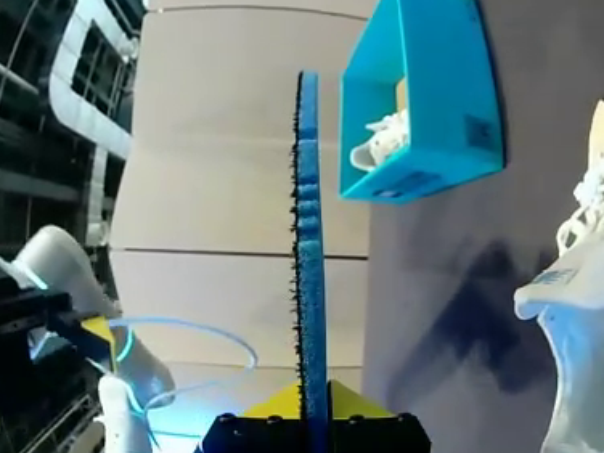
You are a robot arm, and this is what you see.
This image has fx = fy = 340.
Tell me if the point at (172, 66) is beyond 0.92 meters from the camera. Yes
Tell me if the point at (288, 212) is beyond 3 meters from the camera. No
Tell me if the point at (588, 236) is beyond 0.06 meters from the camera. Yes
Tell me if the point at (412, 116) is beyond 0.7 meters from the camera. No
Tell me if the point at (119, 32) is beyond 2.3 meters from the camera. Yes
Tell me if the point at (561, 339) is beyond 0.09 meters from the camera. Yes
